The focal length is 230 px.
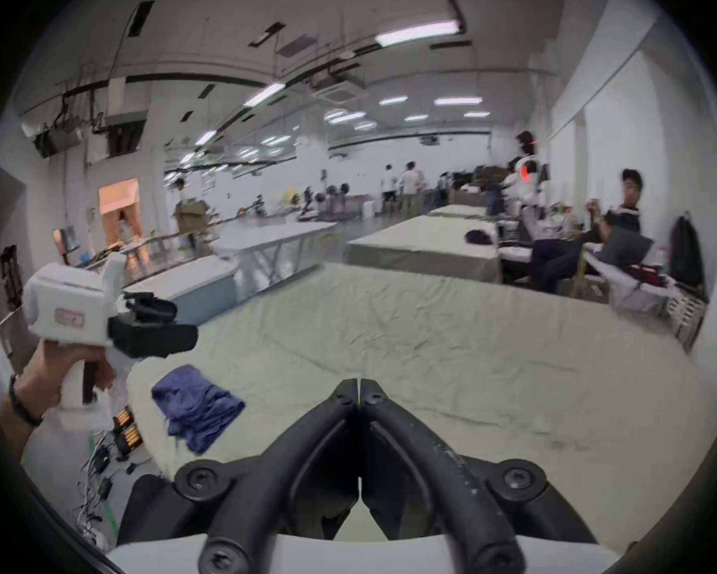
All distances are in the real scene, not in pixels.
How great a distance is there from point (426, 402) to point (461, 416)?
82 millimetres

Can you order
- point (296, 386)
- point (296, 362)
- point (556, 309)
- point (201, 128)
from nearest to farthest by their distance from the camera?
point (296, 386) < point (296, 362) < point (556, 309) < point (201, 128)

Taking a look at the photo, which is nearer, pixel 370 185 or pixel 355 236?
pixel 355 236

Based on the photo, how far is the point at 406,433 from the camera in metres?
0.065

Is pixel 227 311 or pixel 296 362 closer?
pixel 296 362

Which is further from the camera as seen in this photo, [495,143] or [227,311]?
[495,143]

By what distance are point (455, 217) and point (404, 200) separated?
10.031 ft

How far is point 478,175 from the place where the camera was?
5959mm

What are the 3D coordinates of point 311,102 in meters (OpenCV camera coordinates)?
(-1.668, -6.409, 6.180)

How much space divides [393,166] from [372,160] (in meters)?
0.749

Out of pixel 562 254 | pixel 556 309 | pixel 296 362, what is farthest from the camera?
pixel 562 254

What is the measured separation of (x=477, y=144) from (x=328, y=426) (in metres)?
8.127

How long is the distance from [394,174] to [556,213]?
5.416 metres

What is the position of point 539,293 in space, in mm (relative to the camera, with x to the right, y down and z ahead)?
(798, 34, 805)

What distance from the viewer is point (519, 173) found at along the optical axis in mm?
1697

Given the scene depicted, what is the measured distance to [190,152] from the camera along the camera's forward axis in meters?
6.061

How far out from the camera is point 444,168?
6.399 m

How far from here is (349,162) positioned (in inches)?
277.45

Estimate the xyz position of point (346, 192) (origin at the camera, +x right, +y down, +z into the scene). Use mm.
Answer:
(-366, -2912, 6710)

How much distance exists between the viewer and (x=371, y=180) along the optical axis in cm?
691.2

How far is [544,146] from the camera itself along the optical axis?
12.229 ft

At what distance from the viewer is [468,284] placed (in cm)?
94.6

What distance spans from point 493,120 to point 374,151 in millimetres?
4131
